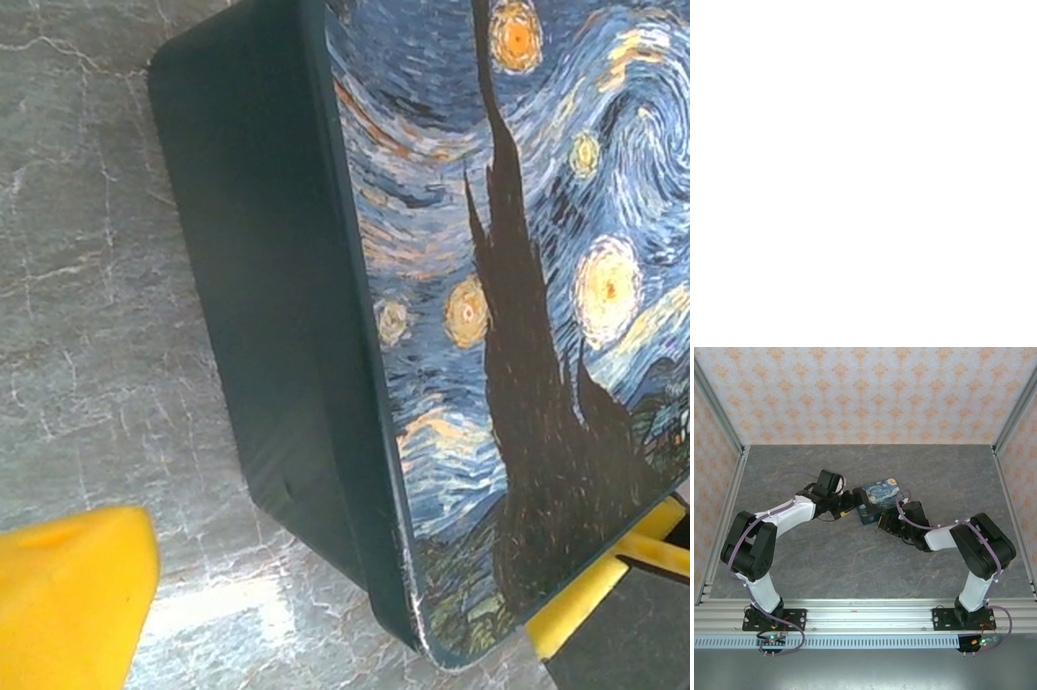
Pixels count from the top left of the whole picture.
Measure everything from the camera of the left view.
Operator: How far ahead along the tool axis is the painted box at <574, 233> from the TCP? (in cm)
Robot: 4.9cm
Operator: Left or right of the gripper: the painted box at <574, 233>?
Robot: right
